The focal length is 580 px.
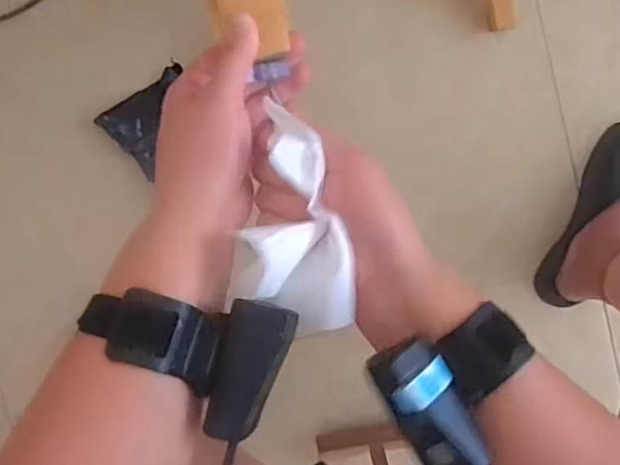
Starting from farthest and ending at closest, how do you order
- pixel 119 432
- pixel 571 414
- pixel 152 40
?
1. pixel 152 40
2. pixel 571 414
3. pixel 119 432

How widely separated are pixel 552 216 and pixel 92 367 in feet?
2.176

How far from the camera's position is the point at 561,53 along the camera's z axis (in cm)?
77.1

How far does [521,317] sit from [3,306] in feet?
2.288

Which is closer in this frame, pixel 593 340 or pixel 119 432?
pixel 119 432

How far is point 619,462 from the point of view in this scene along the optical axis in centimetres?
29.5

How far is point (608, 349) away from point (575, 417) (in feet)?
1.864

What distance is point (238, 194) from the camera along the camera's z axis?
1.056 ft

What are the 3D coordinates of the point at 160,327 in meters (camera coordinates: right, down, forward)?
(-0.072, 0.045, 0.276)

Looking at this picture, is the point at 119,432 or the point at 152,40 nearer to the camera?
the point at 119,432

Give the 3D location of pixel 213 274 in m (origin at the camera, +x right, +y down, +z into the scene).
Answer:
(-0.052, 0.023, 0.311)

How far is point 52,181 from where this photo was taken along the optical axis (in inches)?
30.43

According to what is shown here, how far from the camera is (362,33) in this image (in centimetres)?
78.9

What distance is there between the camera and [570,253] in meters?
0.762

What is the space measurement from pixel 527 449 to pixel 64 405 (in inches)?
9.24

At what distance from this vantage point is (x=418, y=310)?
30.9cm

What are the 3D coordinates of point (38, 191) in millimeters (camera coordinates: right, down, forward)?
(-368, -56, 772)

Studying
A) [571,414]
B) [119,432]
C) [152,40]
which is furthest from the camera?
[152,40]

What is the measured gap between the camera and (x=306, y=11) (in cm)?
77.5

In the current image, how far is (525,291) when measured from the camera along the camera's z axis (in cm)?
77.6

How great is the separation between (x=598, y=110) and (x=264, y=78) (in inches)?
23.82

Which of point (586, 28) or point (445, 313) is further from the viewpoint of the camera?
point (586, 28)

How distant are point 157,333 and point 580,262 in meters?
0.634
